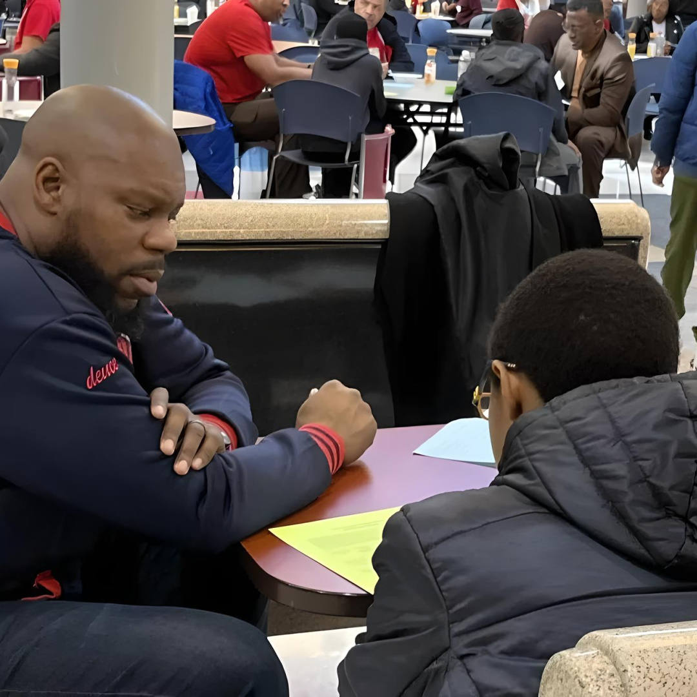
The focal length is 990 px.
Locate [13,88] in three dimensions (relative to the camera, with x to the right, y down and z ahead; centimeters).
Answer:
(-160, -124, 471)

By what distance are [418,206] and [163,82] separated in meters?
0.81

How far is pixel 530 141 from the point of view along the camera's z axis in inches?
216

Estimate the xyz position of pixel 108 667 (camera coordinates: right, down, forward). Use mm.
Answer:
(-283, 377, 1165)

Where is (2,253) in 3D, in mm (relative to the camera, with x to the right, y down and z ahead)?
(-420, -115, 1195)

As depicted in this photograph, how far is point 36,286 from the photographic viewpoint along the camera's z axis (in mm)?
1176

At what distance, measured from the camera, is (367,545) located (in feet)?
4.20

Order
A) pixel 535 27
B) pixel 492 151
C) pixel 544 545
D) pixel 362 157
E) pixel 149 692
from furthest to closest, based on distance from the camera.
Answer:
pixel 535 27, pixel 362 157, pixel 492 151, pixel 149 692, pixel 544 545

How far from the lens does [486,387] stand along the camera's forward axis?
4.60 feet

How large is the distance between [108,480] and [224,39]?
5231 mm

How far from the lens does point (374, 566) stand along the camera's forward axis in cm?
101

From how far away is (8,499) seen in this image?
1216mm

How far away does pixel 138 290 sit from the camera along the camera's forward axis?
4.46ft

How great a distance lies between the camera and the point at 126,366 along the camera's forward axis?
50.1 inches

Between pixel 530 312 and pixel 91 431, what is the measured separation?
0.53 meters

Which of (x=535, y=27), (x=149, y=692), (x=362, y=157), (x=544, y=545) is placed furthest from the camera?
(x=535, y=27)

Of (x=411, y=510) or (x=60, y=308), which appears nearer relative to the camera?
(x=411, y=510)

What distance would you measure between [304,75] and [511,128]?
151cm

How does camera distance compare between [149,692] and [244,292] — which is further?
[244,292]

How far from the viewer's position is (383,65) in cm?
675

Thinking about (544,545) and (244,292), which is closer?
(544,545)

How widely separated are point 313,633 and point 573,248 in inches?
46.9

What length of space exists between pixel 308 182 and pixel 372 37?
187 centimetres
